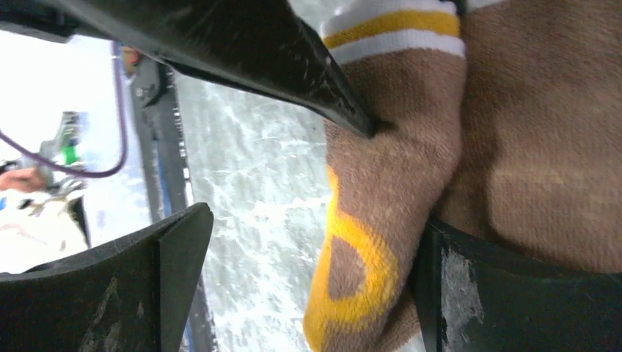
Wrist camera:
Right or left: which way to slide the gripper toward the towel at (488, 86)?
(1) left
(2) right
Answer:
2
